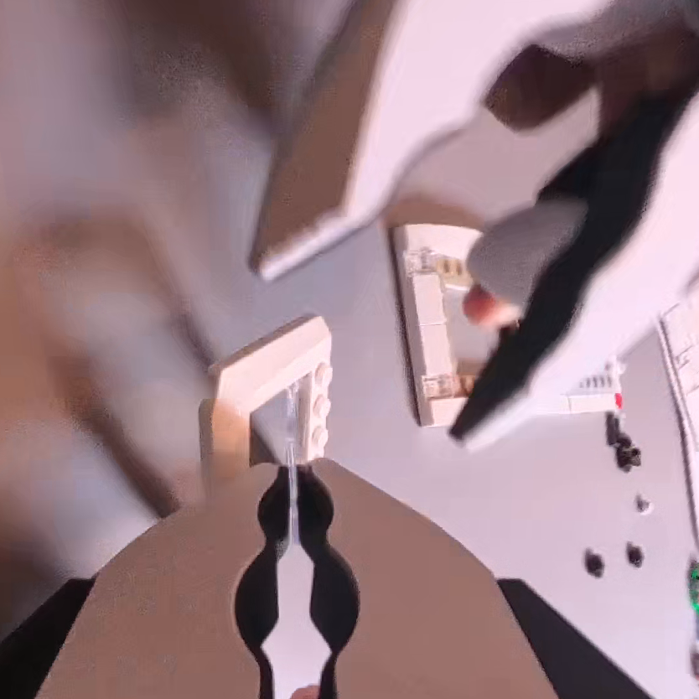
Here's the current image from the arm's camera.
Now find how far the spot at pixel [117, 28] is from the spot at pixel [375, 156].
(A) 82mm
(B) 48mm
A
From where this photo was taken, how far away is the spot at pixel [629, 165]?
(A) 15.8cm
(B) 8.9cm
A
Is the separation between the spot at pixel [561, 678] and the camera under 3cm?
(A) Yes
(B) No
B
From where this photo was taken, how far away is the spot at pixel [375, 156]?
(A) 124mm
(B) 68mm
A
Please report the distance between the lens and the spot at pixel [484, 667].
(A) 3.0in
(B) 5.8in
A
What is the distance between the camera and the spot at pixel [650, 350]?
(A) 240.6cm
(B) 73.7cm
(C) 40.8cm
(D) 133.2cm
C
